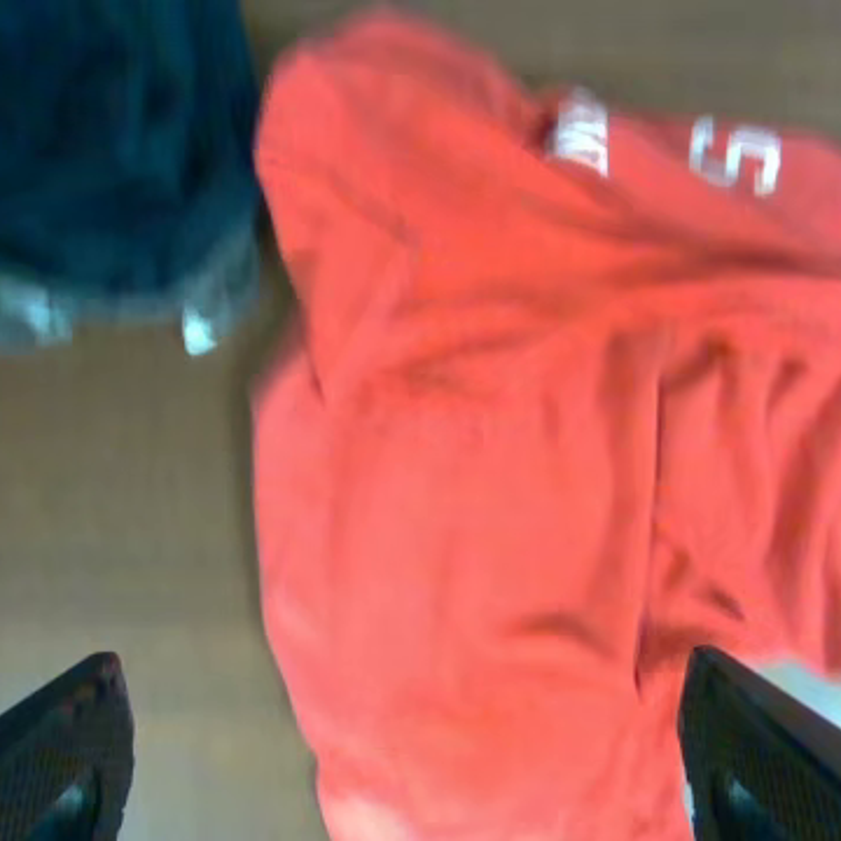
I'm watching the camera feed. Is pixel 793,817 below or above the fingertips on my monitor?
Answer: below
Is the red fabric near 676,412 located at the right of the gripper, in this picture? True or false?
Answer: true
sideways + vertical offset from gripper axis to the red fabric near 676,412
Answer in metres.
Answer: right by 0.150 m / down by 0.111 m
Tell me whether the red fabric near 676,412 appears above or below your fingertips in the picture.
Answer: above
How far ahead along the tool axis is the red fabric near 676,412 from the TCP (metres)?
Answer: 0.316 m
